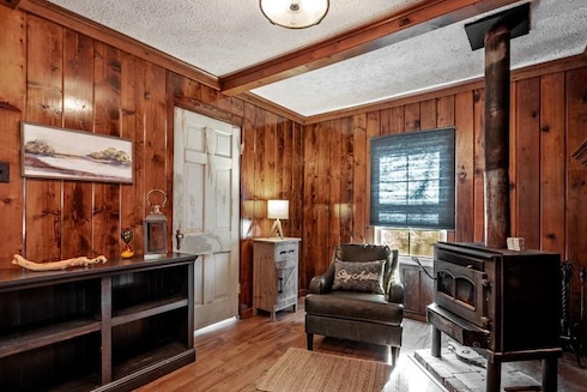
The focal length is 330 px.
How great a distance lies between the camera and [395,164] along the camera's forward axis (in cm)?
395

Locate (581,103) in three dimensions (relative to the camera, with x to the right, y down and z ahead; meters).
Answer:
(2.61, -0.83, 2.86)

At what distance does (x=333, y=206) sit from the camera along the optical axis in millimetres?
4543

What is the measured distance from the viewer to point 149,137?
295 cm

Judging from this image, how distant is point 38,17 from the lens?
7.63ft

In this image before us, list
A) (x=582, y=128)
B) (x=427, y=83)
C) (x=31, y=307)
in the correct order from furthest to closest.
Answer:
(x=427, y=83), (x=582, y=128), (x=31, y=307)

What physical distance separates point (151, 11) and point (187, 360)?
2.59 m

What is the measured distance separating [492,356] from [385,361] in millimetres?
922

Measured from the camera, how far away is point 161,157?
303cm

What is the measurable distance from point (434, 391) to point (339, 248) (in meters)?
1.63

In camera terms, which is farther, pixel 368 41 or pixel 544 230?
pixel 544 230

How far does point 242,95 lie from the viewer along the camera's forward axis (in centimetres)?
389

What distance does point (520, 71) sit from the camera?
3.12m

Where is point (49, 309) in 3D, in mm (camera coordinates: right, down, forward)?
(-1606, 758, 2226)

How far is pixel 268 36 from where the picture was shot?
2.65 meters

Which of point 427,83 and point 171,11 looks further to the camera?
point 427,83

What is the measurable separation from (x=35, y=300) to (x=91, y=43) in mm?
1864

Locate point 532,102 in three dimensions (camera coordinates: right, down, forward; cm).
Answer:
(232, -90, 309)

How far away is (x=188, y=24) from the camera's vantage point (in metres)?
2.51

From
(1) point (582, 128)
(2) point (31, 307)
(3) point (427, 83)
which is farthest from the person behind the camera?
(3) point (427, 83)

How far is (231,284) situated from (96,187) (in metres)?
1.72

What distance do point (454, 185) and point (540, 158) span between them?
80 centimetres

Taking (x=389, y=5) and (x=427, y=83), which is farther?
(x=427, y=83)
